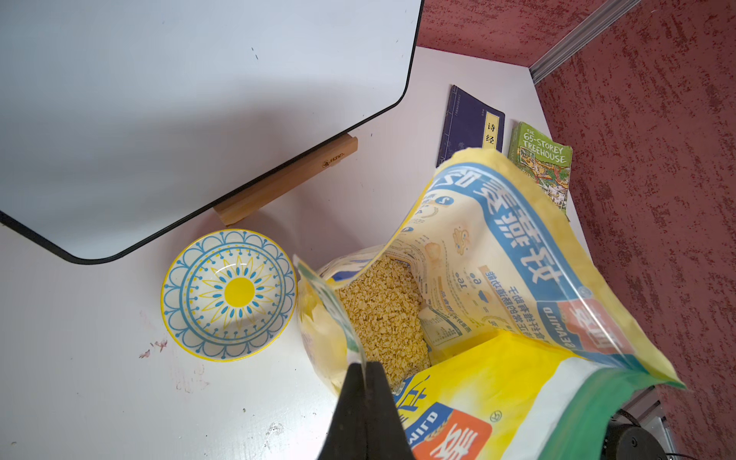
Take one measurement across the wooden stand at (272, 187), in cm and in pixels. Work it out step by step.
Physical size ≈ 18.9 cm
Edge pixels: (219, 217), (357, 140)
Size in the image = √((357 - 219)² + (217 - 140)²) = 158 px
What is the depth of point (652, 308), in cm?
55.0
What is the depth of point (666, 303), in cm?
53.0
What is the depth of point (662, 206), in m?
0.520
